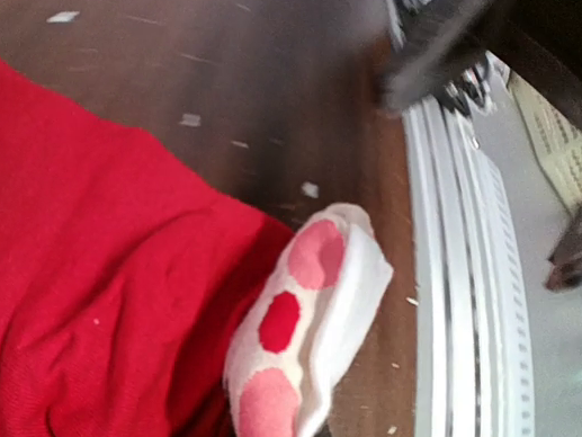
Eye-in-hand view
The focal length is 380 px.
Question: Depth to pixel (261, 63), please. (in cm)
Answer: 16.0 cm.

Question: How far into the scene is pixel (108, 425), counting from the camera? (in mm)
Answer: 62 mm.

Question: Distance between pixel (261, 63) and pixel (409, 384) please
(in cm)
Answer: 15.1 cm.

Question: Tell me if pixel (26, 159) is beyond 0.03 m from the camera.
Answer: Yes.

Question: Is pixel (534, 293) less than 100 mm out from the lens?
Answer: No.

